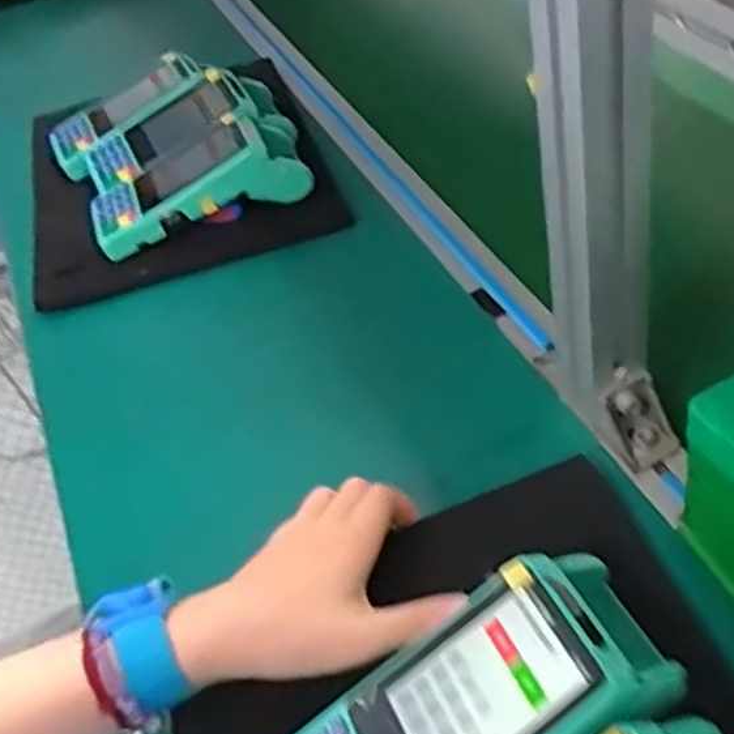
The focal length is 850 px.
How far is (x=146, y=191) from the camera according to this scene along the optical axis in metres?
0.751

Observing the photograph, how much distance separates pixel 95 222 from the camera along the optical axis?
29.08 inches

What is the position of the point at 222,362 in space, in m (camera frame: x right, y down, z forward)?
(-0.105, -0.005, 0.687)

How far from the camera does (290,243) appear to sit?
71.8 cm

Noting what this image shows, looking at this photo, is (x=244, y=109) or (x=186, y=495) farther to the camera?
(x=244, y=109)

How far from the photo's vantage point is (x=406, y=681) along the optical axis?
0.383 meters

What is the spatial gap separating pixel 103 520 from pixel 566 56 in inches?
18.69

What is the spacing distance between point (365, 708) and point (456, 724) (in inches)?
1.73

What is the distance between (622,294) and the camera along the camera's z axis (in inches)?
17.63

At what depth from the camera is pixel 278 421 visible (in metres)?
0.678

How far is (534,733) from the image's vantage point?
0.342 meters

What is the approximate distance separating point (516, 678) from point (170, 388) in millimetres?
405

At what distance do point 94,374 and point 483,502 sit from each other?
34.3 cm

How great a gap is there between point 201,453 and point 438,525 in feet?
0.853

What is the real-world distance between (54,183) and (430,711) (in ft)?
2.091

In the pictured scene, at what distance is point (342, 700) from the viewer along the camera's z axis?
393mm

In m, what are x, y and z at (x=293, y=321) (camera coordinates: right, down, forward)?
(-0.054, -0.037, 0.695)

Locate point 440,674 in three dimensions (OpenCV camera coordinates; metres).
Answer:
(0.034, 0.134, 0.376)

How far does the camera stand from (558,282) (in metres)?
0.452
